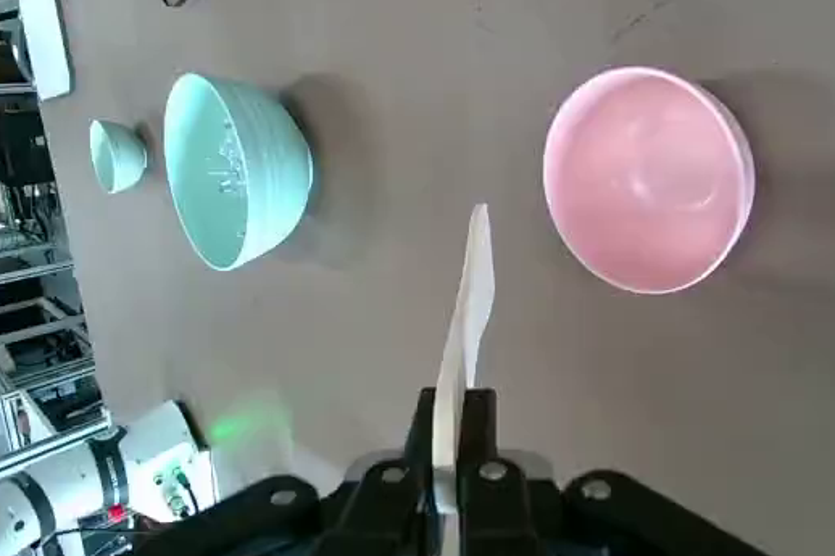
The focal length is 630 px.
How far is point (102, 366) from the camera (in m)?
1.507
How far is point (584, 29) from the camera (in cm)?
39.8
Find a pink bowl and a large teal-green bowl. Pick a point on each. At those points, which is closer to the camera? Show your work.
Pink bowl: at (650, 178), depth ≈ 37.3 cm
Large teal-green bowl: at (231, 226), depth ≈ 69.5 cm
Compare the depths: 37.3 < 69.5
Answer: pink bowl
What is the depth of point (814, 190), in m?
0.319
